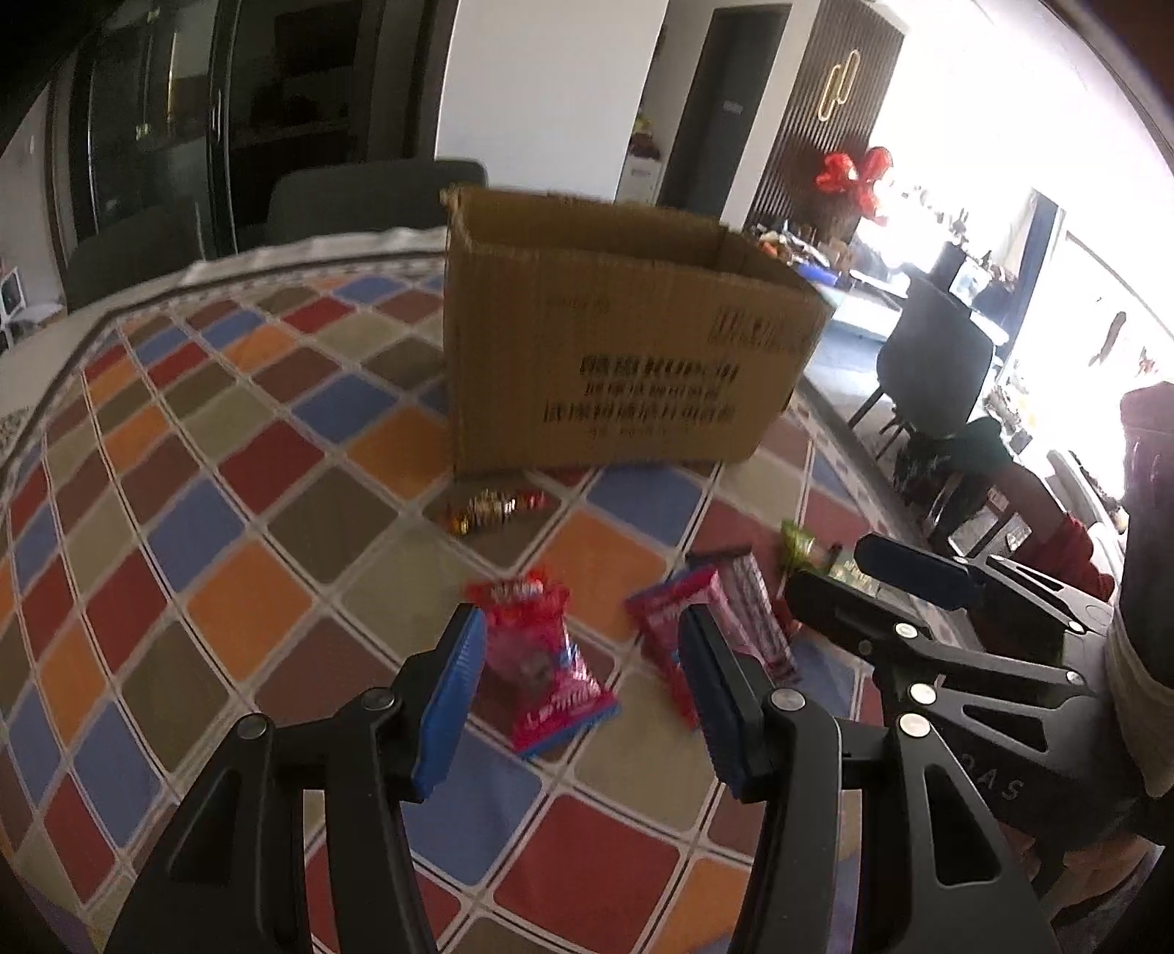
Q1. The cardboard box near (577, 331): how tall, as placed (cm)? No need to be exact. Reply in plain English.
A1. In this pose, the height of the cardboard box near (577, 331) is 15 cm.

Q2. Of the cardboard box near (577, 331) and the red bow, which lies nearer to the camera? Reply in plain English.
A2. Checking the cardboard box near (577, 331) against the red bow, the one with less depth is the cardboard box.

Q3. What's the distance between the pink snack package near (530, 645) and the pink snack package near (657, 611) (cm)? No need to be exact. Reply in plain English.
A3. The 3D distance between the pink snack package near (530, 645) and the pink snack package near (657, 611) comes to 8 cm.

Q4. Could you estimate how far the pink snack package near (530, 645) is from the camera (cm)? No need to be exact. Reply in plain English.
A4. In camera coordinates, the pink snack package near (530, 645) has a depth of 19 cm.

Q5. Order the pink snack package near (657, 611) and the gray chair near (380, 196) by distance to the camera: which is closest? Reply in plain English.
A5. Weighing the pink snack package near (657, 611) against the gray chair near (380, 196) for camera distance, the nearer is the pink snack package.

